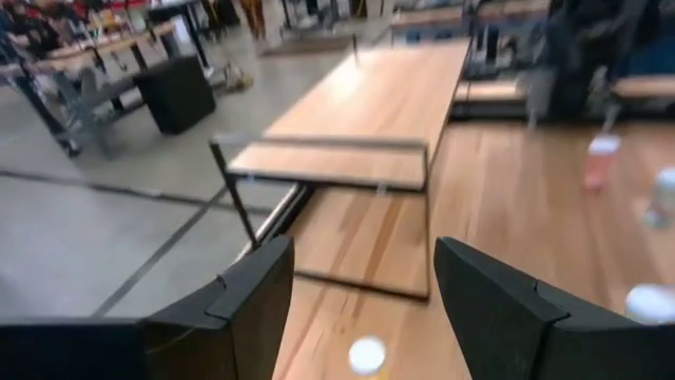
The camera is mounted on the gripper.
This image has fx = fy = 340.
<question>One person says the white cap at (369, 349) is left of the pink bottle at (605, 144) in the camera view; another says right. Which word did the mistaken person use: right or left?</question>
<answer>right</answer>
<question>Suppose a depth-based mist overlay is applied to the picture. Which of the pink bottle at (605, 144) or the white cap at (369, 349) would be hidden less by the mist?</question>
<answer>the white cap</answer>
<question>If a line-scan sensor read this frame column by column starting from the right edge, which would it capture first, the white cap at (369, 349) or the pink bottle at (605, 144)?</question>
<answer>the pink bottle</answer>
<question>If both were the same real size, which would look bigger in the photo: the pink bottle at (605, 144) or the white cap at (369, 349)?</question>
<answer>the white cap</answer>
